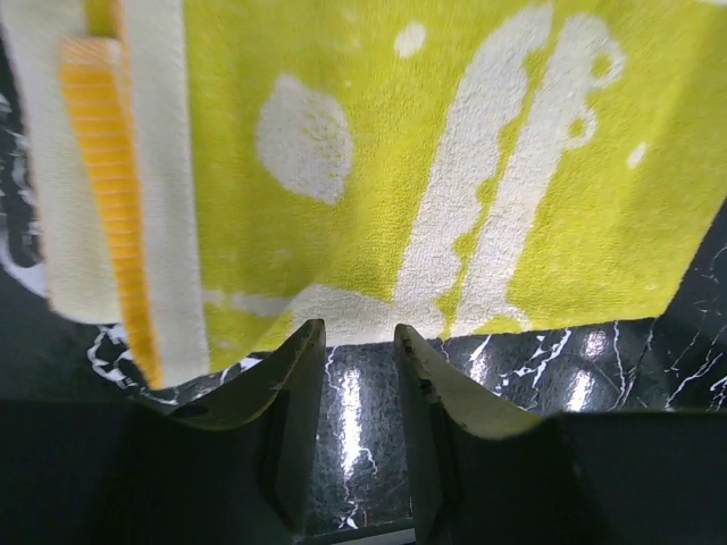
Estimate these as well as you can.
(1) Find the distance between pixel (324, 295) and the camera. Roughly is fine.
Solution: Pixel (324, 295) sits about 16 cm away.
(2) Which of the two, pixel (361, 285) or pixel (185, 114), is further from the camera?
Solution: The farther one is pixel (361, 285).
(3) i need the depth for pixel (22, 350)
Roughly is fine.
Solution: Estimated at 16 cm.
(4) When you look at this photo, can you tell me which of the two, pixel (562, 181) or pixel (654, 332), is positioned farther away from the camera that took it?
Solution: Pixel (654, 332), I'd say.
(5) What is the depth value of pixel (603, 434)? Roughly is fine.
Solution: 3 cm.
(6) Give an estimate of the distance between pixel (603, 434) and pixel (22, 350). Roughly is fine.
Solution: I get 20 cm.
